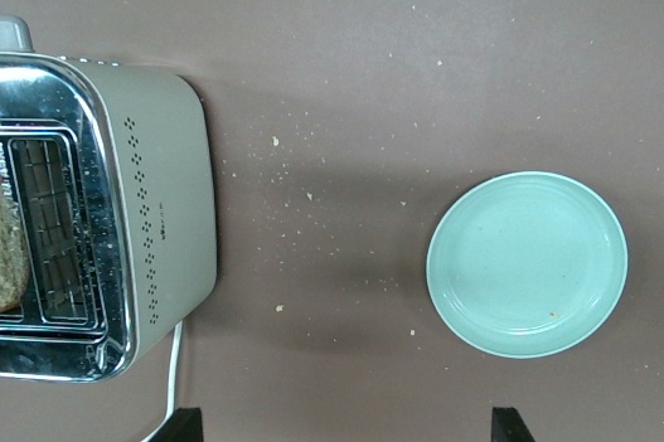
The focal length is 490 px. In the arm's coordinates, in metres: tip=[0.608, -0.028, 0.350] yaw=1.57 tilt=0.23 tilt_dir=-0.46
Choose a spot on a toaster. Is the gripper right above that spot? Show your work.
Toaster: at (92, 214)
Spot straight below the gripper: (404, 194)
Error right in the picture ≈ -0.209 m
Error up in the picture ≈ 0.026 m (as if seen from straight overhead; perspective puts the point's pixel below the landing spot)
Picture right, in the arm's axes = (cos(yaw), sin(yaw)) = (cos(1.57), sin(1.57)) = (0.001, 1.000)
Picture up, in the arm's axes = (-sin(yaw), cos(yaw)) = (-1.000, 0.001)
Move = error right * picture right + error up * picture up = -0.209 * (0.001, 1.000) + 0.026 * (-1.000, 0.001) = (-0.026, -0.209) m
Goal = tip + move = (0.608, -0.028) + (-0.026, -0.209) = (0.582, -0.237) m
Distance to move = sqrt((-0.026)^2 + (-0.209)^2) = 0.211 m
Lined up (within 0.02 m)? 0.211 >= 0.02, so no
